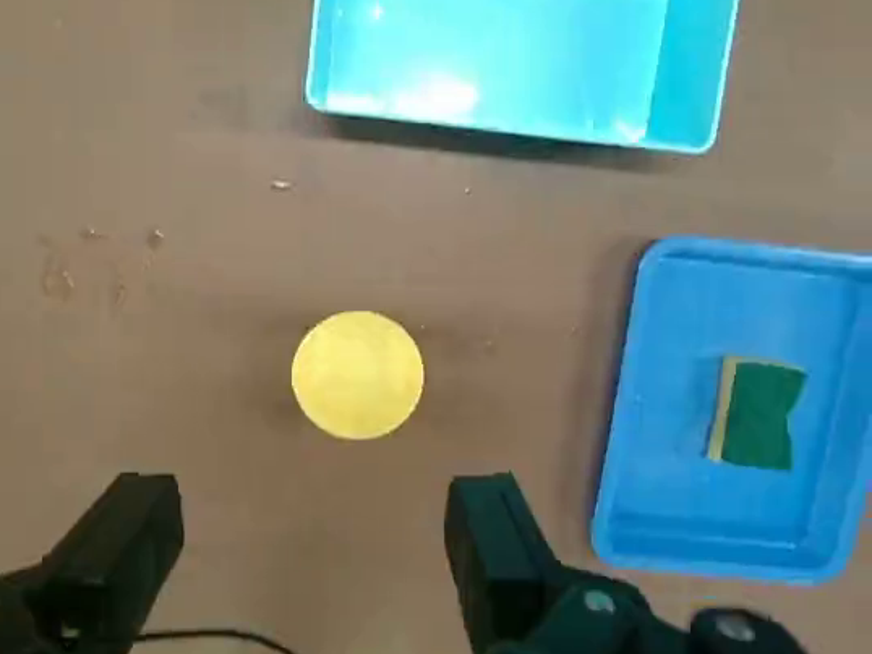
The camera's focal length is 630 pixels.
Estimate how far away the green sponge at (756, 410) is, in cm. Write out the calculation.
Actual span ≈ 10.7 cm
Endpoints: (748, 465), (764, 360)
Span in the image = sqrt((764 - 748)^2 + (465 - 360)^2) = 106 px
Depth = focal length * actual span / span in the image = 630 * 10.7 / 106 = 63.6 cm
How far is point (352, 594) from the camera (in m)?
0.654
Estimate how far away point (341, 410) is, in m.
0.588
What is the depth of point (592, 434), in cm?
63.1
